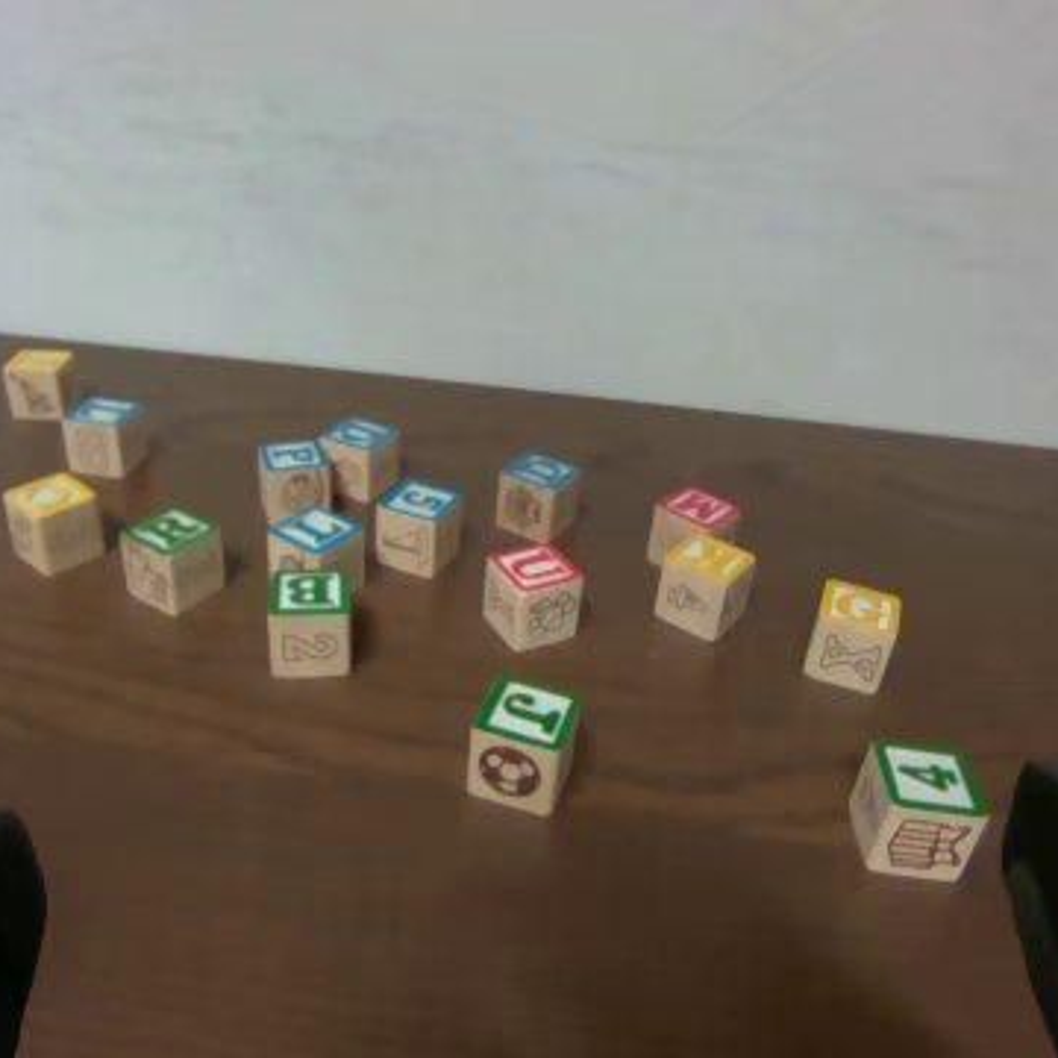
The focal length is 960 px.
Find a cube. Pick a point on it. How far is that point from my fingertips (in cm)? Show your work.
Where the fingertips would meet: pixel (491, 874), depth ≈ 9.5 cm
Cube: pixel (524, 730), depth ≈ 31.1 cm
Ahead = object depth − fingertip depth = 31.1 − 9.5 = 21.6 cm
Right of the fingertips ≈ 1.0 cm
Down from the fingertips ≈ 3.2 cm
Straight-line distance = √(ahead² + right² + down²) = √(21.6² + 1.0² + 3.2²) = 21.9 cm
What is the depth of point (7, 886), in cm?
8.4
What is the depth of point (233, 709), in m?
0.352
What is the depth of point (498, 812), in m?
0.320
